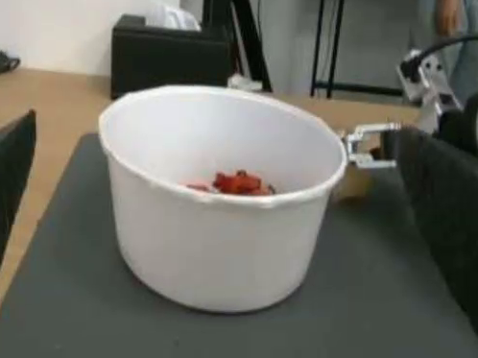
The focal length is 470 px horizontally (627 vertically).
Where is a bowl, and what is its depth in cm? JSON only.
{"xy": [222, 198], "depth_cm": 33.8}
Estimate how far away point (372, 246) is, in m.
0.487
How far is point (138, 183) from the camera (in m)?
0.362
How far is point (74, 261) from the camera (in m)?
0.433
